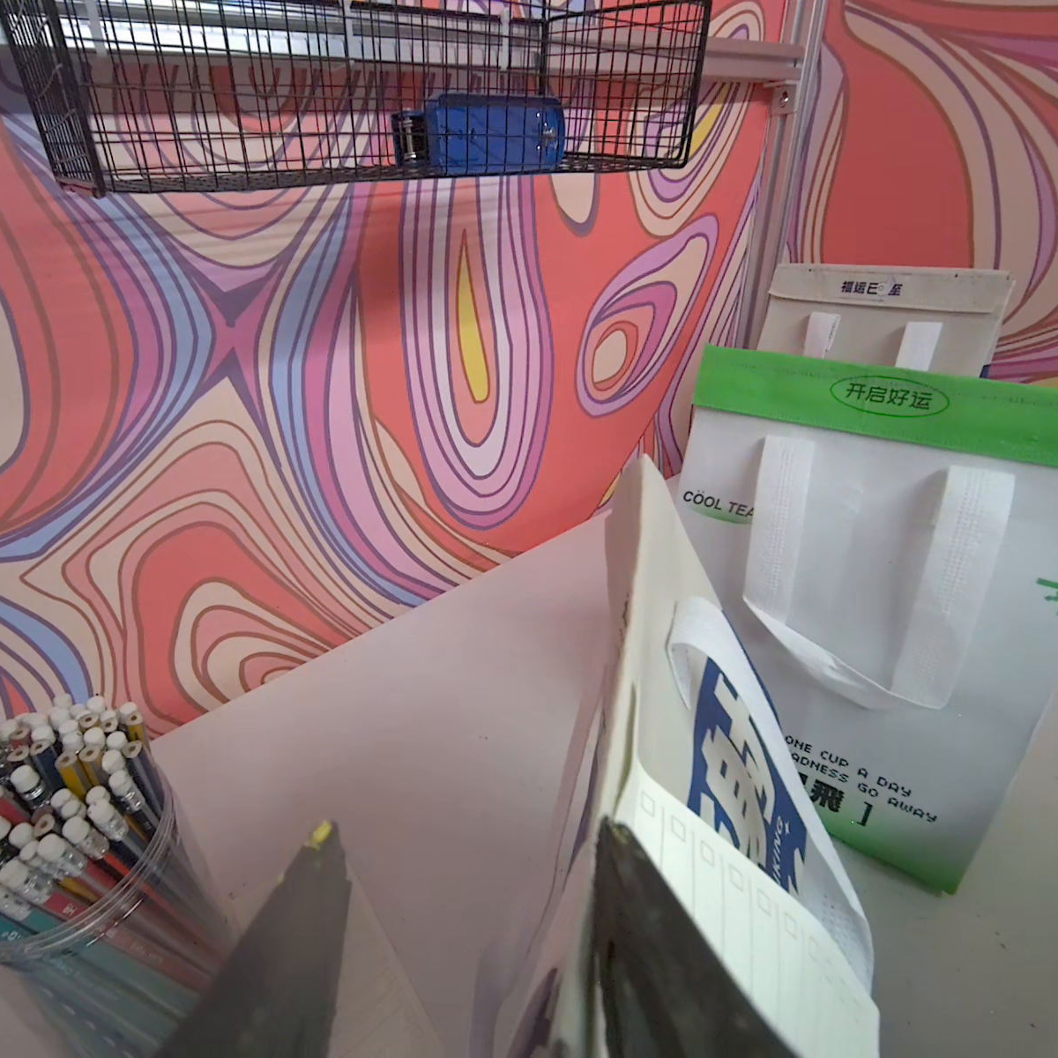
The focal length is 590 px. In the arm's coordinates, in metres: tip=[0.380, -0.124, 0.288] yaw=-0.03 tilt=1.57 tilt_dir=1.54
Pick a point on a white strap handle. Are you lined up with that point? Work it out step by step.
White strap handle: at (975, 504)
Where the gripper would land if lowered vertically: below the image
Gap right in the image ≈ 0.239 m
Gap up in the image ≈ 0.191 m
Image right, in the arm's axes = (cos(yaw), sin(yaw)) = (cos(-0.03), sin(-0.03)) = (1.000, -0.030)
Image up, in the arm's axes = (-sin(yaw), cos(yaw)) = (0.030, 1.000)
Move = gap right · image right + gap up · image up = 0.239 · (1.000, -0.030) + 0.191 · (0.030, 1.000) = (0.245, 0.184) m
New position = tip + move = (0.380, -0.124) + (0.245, 0.184) = (0.625, 0.060) m
Length of the move = √(0.245² + 0.184²) = 0.306 m
Lined up (within 0.02 m)? 0.306 ≥ 0.02, so no
